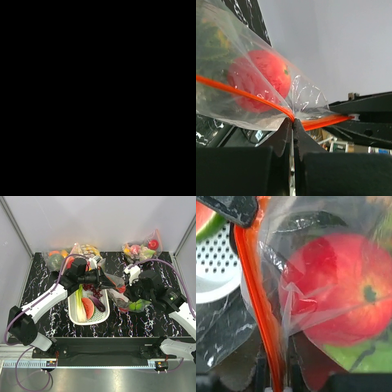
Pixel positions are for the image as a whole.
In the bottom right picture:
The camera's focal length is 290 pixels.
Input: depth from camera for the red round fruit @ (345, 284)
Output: Around 16.4 cm.
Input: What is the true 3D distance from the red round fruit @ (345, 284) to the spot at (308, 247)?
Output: It's about 3.0 cm.
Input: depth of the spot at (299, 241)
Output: I'd estimate 16.2 cm.
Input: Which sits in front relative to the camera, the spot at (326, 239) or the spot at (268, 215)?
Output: Looks like the spot at (268, 215).
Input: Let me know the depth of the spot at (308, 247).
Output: The spot at (308, 247) sits about 16.3 cm away.
